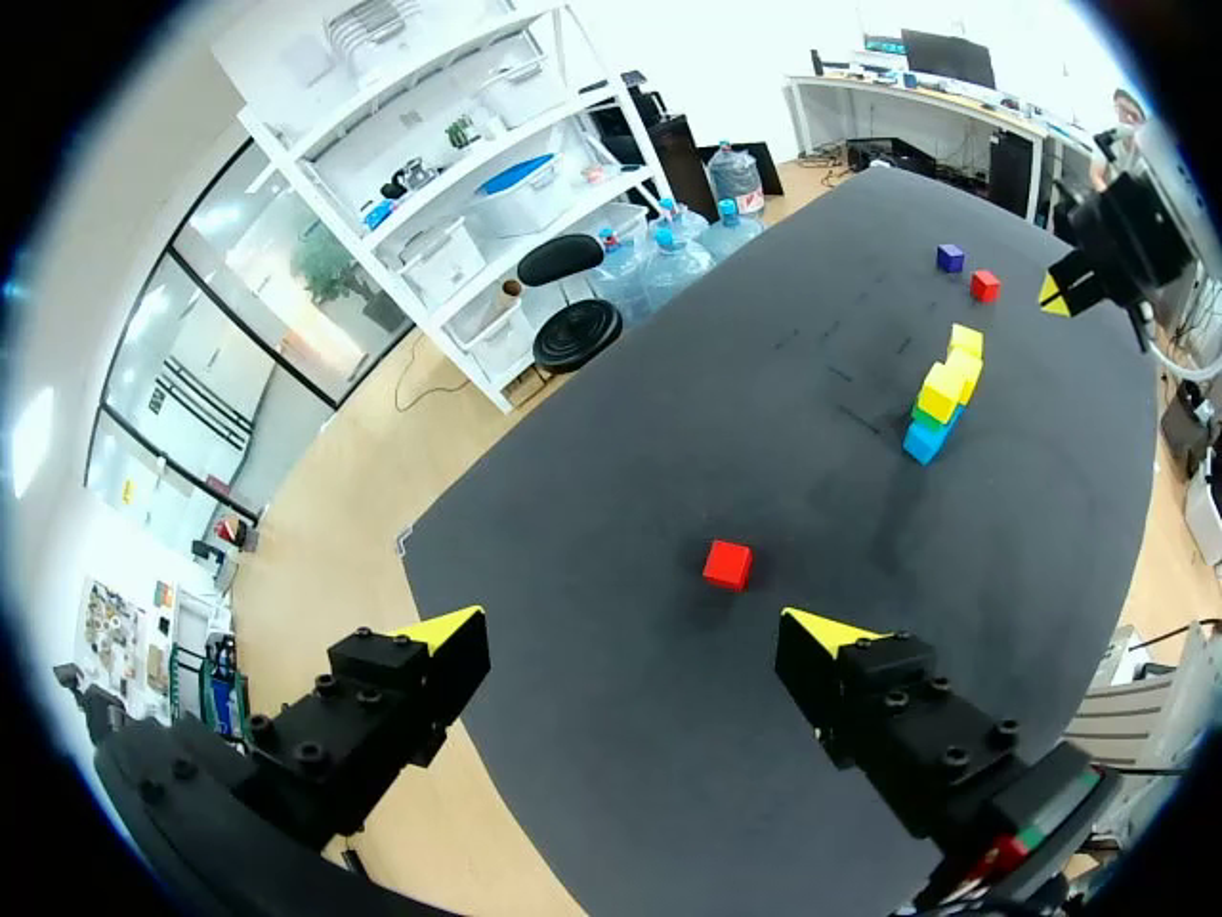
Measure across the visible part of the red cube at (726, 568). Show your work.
Actual size ~ 3.6 cm
Edges: (722, 588), (733, 543)
Size in the image = sqrt((733 - 722)**2 + (588 - 543)**2) = 46 px
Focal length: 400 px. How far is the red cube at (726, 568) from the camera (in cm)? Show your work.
Distance from the camera = focal length * actual size / size in the image = 400 * 3.6 / 46 = 31.3 cm
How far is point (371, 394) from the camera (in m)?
2.514
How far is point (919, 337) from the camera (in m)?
0.356
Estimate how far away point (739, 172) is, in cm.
160.1
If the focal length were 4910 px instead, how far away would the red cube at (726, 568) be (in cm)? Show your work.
Distance from the camera = focal length * actual size / size in the image = 4910 * 3.6 / 46 = 384.3 cm
